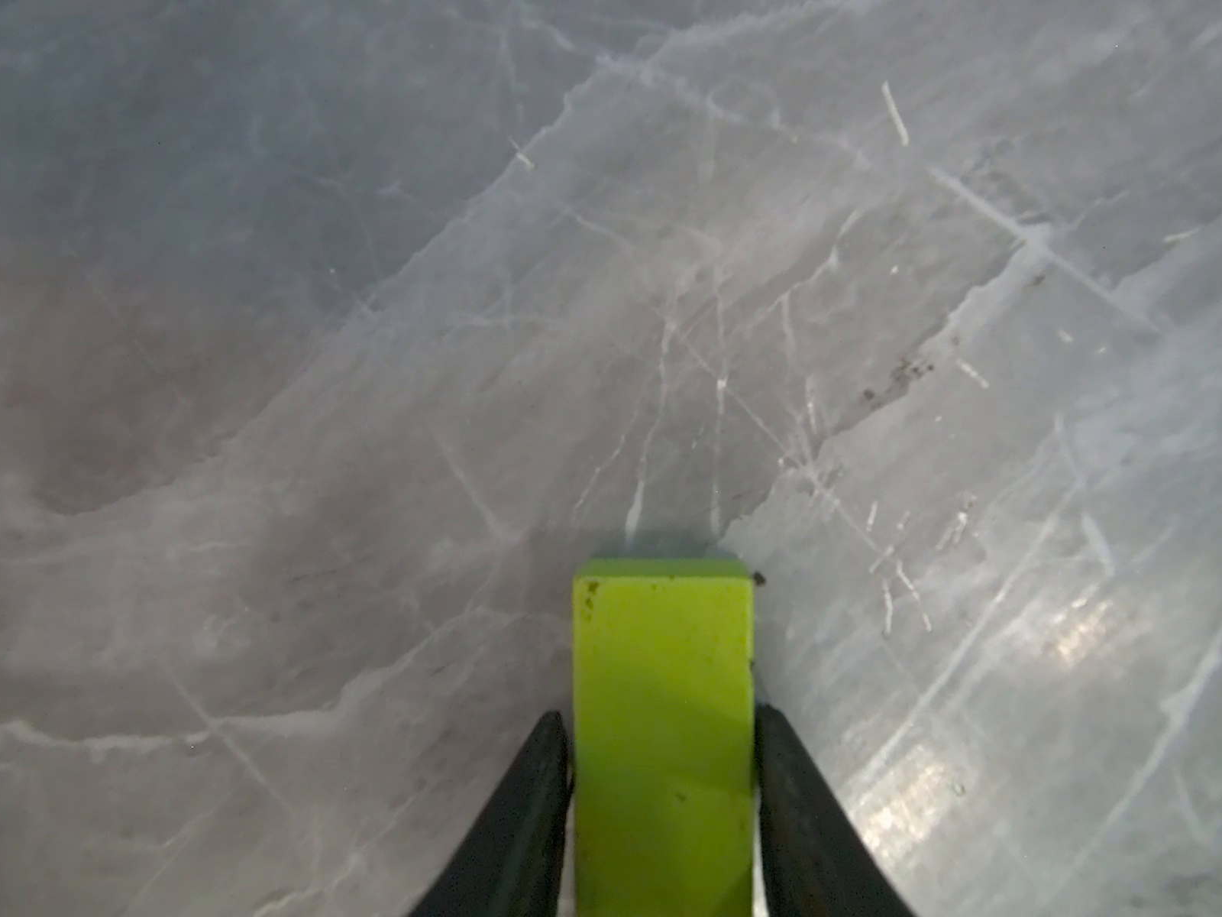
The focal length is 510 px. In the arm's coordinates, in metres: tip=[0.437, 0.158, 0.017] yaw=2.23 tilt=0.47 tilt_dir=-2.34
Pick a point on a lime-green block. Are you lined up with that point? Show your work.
Lime-green block: at (663, 652)
Going straight down, the gripper lands at: (666, 741)
Error right in the picture: about 0.000 m
Error up in the picture: about 0.019 m
Picture right, in the arm's axes = (cos(yaw), sin(yaw)) = (cos(2.23), sin(2.23)) = (-0.612, 0.790)
Picture up, in the arm's axes = (-sin(yaw), cos(yaw)) = (-0.790, -0.612)
Move = error right * picture right + error up * picture up = 0.000 * (-0.612, 0.790) + 0.019 * (-0.790, -0.612) = (-0.015, -0.012) m
Target = tip + move = (0.437, 0.158) + (-0.015, -0.012) = (0.422, 0.146) m
Length of the move = sqrt((-0.015)^2 + (-0.012)^2) = 0.019 m
Lined up (within 0.02 m)? 0.019 < 0.02, so yes
